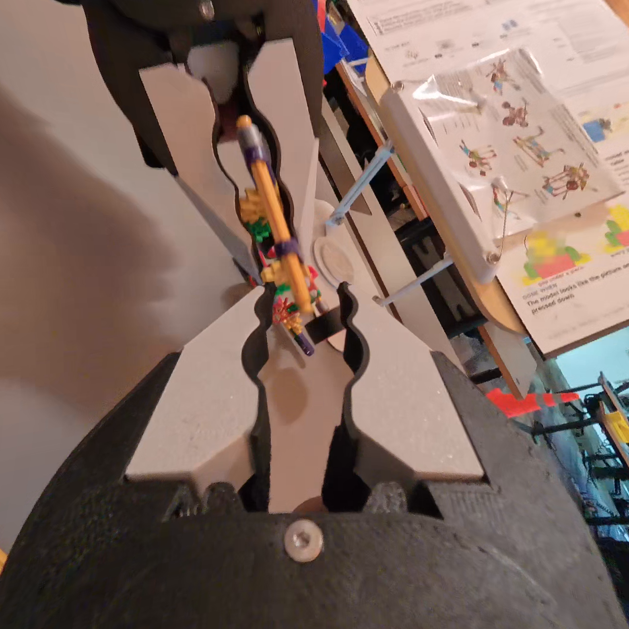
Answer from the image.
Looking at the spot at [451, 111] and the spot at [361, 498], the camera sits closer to the spot at [361, 498].
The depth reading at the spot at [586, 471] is 469.5cm.
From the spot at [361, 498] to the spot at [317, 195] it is 41.3cm.
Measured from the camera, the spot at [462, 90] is 33.3cm away.
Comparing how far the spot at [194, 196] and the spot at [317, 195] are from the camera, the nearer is the spot at [194, 196].
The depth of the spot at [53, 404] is 17.0cm.
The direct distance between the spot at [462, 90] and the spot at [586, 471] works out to 625.4cm.
